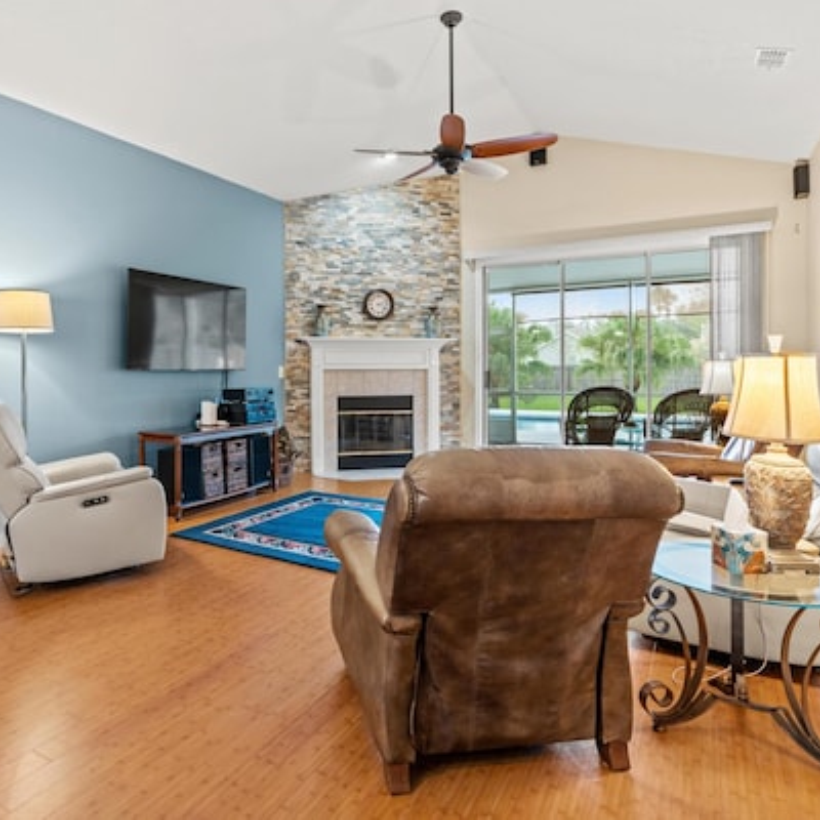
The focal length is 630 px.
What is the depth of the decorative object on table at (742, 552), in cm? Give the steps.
Opposite edges: (711, 548), (767, 548)
True size: about 17.8 cm
Size in the image = 767 - 711 = 56 px
Distance = focal length * true size / size in the image = 630 * 17.8 / 56 = 200.2 cm
